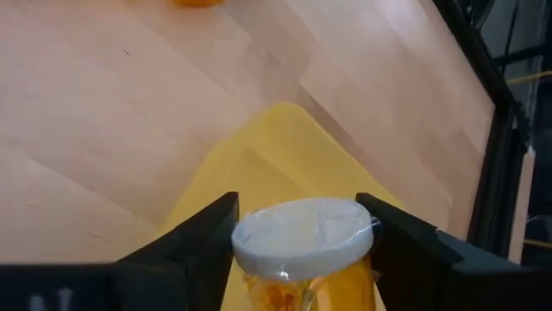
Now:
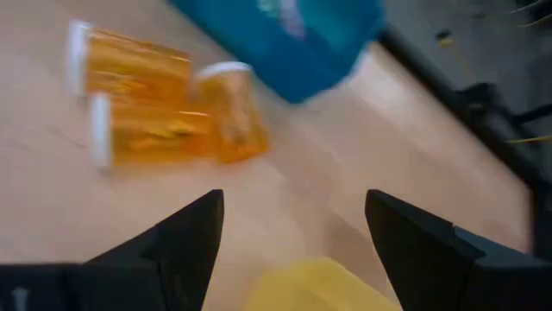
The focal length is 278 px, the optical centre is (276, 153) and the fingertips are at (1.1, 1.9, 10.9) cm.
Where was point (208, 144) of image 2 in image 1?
out of view
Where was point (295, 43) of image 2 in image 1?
out of view
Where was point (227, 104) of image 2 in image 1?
out of view
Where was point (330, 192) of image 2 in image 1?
[301, 65]
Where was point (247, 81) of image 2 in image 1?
out of view
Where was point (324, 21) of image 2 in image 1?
out of view
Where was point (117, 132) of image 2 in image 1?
out of view
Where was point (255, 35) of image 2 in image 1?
out of view
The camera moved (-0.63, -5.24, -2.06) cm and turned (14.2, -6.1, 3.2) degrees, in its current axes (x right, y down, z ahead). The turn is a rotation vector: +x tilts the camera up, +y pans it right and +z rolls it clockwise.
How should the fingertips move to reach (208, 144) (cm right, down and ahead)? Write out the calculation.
Same point in image 1: out of view, so can't triangulate
Estimated depth ≈ 20.8 cm
Right of the camera = (x − centre x) × depth / focal length = (208 − 276) × 20.8 / 278 = -5.1 cm
Down from the camera = (y − centre y) × depth / focal length = (144 − 153) × 20.8 / 278 = -0.7 cm
Offset = (right, down, depth) − fingertips = (-5.1, -0.7, 20.8) − (1.1, 1.9, 10.9) = (-6.2, -2.6, 9.9) cm
Between the fingers? no
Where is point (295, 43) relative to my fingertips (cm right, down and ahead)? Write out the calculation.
Same point in image 1: out of view, so can't triangulate
Estimated depth ≈ 21.5 cm
Right of the camera = (x − centre x) × depth / focal length = (295 − 276) × 21.5 / 278 = 1.5 cm
Down from the camera = (y − centre y) × depth / focal length = (43 − 153) × 21.5 / 278 = -8.5 cm
Offset = (right, down, depth) − fingertips = (1.5, -8.5, 21.5) − (1.1, 1.9, 10.9) = (0.4, -10.4, 10.6) cm
Between the fingers? no
